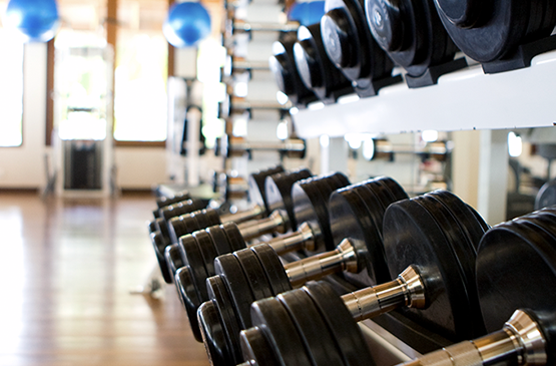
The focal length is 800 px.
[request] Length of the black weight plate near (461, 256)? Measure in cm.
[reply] About 18 cm
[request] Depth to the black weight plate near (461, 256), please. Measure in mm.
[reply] About 972 mm
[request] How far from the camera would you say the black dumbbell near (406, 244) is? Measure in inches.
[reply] About 41 in
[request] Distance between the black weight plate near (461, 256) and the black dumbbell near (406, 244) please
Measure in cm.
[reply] About 9 cm
